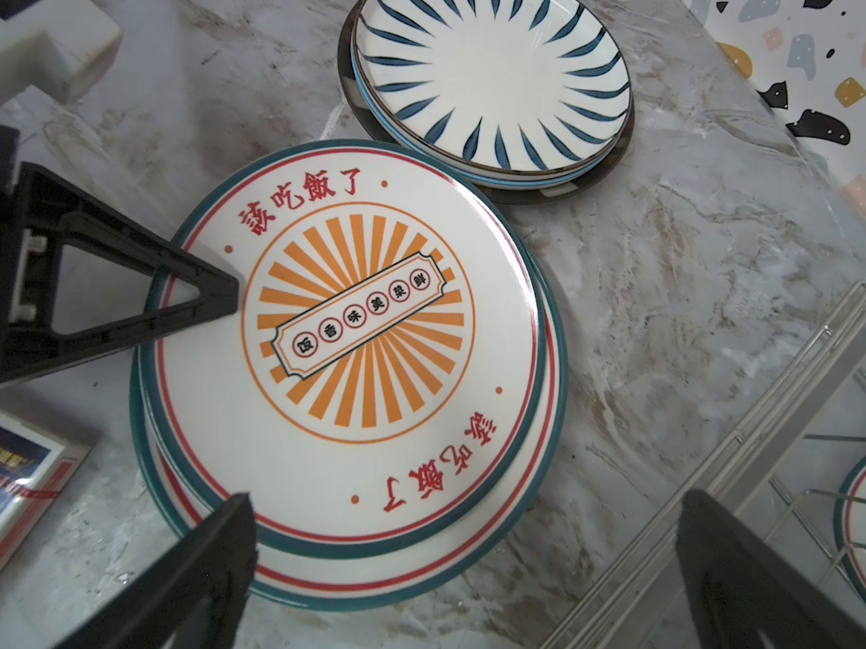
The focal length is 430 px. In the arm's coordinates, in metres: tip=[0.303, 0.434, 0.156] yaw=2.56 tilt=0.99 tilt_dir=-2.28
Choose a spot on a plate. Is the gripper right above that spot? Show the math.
Plate: pixel (378, 348)
Going straight down, the gripper lands at: (419, 519)
Offset right in the picture ≈ -0.024 m
Offset up in the picture ≈ 0.071 m
Picture right, in the arm's axes = (cos(yaw), sin(yaw)) = (cos(2.56), sin(2.56)) = (-0.836, 0.549)
Picture up, in the arm's axes = (-sin(yaw), cos(yaw)) = (-0.549, -0.836)
Move = offset right × picture right + offset up × picture up = -0.024 × (-0.836, 0.549) + 0.071 × (-0.549, -0.836) = (-0.019, -0.073) m
New position = tip + move = (0.303, 0.434) + (-0.019, -0.073) = (0.284, 0.361) m
Length of the move = √((-0.019)² + (-0.073)²) = 0.075 m
Lined up (within 0.02 m)? 0.075 ≥ 0.02, so no
